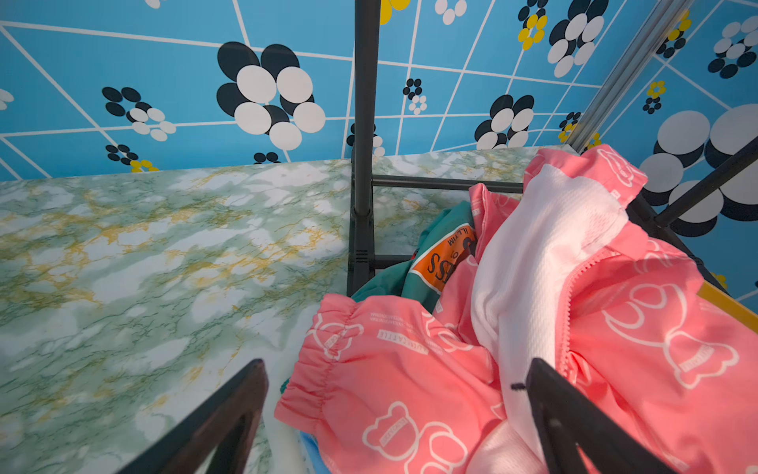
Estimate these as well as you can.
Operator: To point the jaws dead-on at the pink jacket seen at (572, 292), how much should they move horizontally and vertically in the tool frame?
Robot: To line the gripper up with the pink jacket seen at (572, 292) in its own frame, it should move 126 millimeters to the right and 35 millimeters down.
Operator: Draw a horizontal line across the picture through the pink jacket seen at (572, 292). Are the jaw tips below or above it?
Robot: In the picture, the jaw tips are below the pink jacket seen at (572, 292).
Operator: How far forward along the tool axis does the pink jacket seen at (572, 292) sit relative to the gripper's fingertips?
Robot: The pink jacket seen at (572, 292) is 82 millimeters ahead.
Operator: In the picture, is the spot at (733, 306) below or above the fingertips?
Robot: The spot at (733, 306) appears above the fingertips in the picture.
